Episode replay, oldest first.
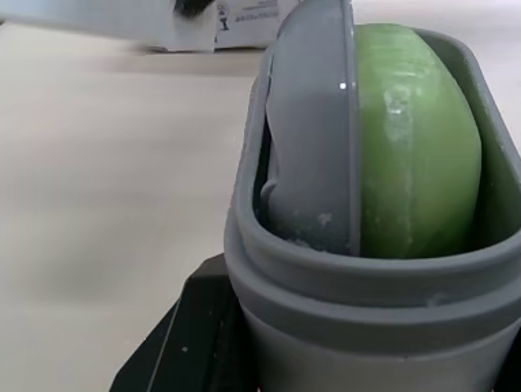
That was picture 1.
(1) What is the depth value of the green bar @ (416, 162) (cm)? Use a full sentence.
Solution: The distance between the lens and the green bar @ (416, 162) is 6.6 centimeters.
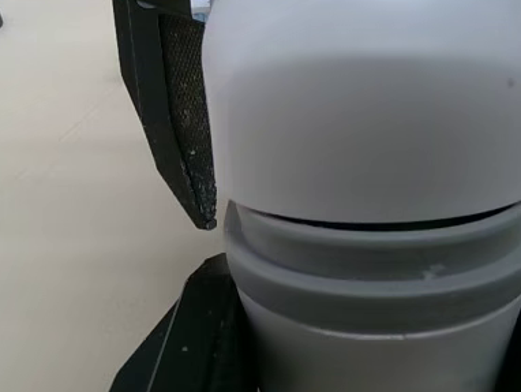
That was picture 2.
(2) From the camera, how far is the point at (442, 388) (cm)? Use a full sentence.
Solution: The point at (442, 388) has a depth from the camera of 6.6 centimeters.
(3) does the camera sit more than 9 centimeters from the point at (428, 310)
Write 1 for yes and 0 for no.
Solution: 0
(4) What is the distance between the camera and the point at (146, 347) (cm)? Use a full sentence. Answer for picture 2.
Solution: The point at (146, 347) lies at roughly 6.6 centimeters from the camera.
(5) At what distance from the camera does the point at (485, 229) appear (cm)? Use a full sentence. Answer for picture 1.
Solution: The estimated depth of the point at (485, 229) from the camera is 7.4 centimeters.
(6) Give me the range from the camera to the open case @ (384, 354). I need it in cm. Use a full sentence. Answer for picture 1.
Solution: The camera is separated from the open case @ (384, 354) by 5.8 centimeters.
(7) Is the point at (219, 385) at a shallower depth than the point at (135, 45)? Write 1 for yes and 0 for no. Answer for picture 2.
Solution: 1
